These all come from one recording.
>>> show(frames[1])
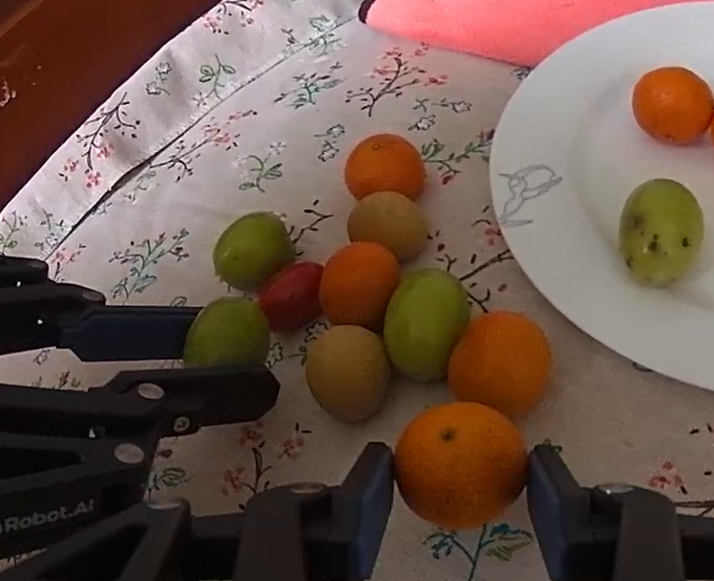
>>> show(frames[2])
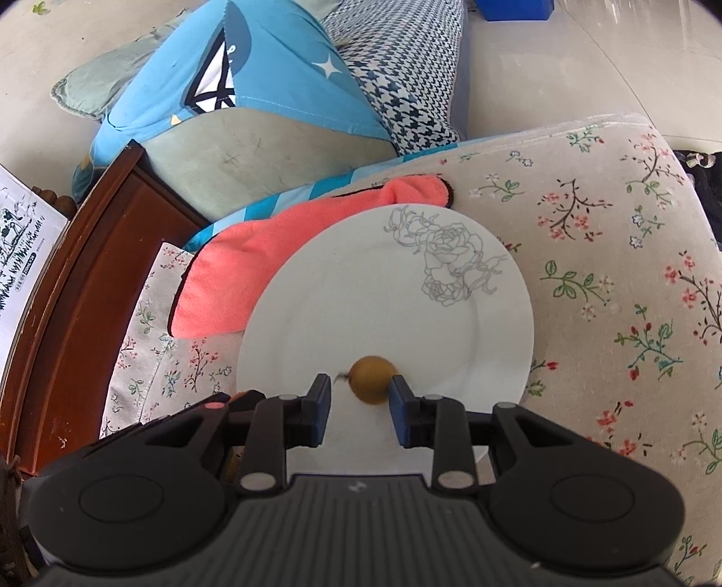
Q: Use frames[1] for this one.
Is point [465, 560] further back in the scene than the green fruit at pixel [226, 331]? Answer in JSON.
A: {"value": false}
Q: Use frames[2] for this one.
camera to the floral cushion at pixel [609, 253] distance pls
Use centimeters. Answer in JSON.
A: {"value_cm": 16.1}
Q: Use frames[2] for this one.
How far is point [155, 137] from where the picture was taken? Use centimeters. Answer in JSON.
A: {"value_cm": 34.2}
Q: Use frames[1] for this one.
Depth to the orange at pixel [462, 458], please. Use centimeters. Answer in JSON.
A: {"value_cm": 13.3}
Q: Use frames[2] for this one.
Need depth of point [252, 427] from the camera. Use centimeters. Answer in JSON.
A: {"value_cm": 7.7}
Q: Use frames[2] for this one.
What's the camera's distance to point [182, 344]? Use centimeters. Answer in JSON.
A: {"value_cm": 34.4}
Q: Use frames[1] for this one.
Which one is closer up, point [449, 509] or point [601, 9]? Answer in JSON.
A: {"value": "point [449, 509]"}
